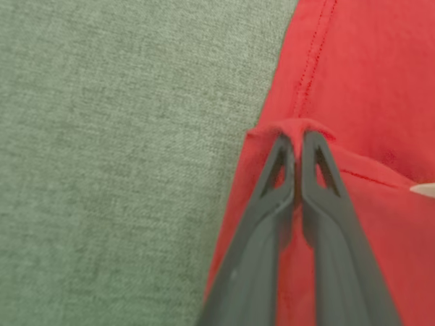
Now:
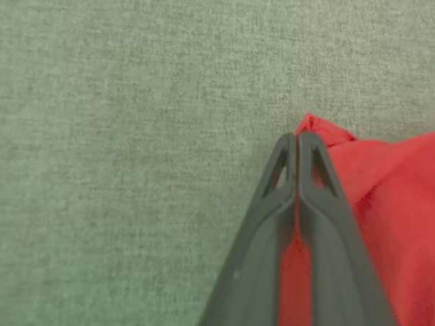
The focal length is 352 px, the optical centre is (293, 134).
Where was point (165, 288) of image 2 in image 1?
out of view
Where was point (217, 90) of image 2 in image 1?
out of view
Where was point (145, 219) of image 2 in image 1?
out of view
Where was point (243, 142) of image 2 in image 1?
out of view
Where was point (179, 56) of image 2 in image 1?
out of view
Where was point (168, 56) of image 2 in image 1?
out of view
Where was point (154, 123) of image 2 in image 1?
out of view
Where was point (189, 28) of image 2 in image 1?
out of view
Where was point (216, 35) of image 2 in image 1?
out of view
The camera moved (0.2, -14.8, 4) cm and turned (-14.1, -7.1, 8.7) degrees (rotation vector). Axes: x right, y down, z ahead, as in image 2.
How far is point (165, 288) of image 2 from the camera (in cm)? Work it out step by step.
In image 1: out of view, so can't triangulate
Estimated depth ≈ 9.8 cm
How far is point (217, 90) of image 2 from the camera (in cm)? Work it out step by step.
In image 1: out of view, so can't triangulate
Estimated depth ≈ 11.4 cm
